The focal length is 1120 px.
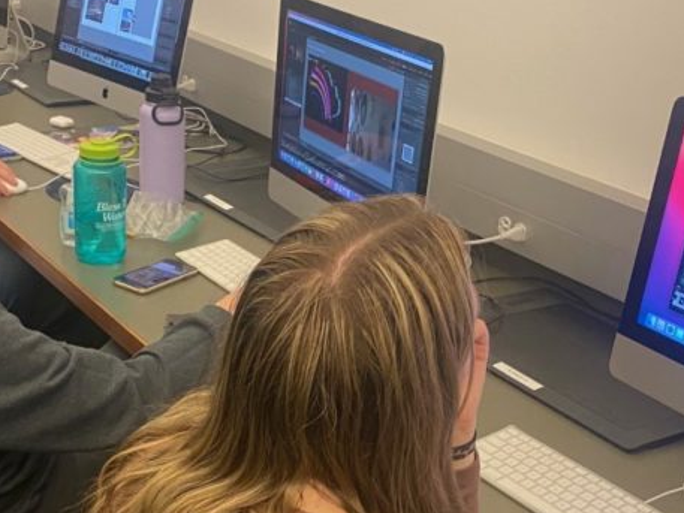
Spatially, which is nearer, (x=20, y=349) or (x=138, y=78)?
(x=20, y=349)

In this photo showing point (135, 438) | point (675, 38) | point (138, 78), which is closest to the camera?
point (135, 438)

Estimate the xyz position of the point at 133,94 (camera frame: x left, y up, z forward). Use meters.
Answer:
(0.48, 0.37, 2.58)

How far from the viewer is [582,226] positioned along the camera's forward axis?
184 cm

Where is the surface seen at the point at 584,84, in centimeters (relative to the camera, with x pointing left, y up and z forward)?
(-39, 28, 191)

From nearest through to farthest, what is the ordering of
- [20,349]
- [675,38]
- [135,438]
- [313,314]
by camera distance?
[313,314]
[135,438]
[20,349]
[675,38]

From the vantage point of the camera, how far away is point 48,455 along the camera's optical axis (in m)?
1.50

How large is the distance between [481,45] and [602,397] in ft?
2.56

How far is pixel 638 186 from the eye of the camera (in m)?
1.85

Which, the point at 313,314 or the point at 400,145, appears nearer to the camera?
the point at 313,314

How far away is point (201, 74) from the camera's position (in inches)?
109

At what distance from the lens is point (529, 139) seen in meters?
2.03

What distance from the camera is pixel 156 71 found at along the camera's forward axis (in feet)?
8.23

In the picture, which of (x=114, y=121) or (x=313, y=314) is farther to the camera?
(x=114, y=121)

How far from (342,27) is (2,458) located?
0.91 m

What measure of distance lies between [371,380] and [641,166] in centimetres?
110

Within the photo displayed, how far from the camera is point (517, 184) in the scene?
1.95m

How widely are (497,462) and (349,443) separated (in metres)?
0.57

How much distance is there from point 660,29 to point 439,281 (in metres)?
1.03

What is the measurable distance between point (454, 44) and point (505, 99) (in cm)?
16

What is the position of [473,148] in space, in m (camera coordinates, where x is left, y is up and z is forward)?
(-0.23, 0.19, 2.02)

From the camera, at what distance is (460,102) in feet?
7.08

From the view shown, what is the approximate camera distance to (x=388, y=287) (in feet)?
2.86
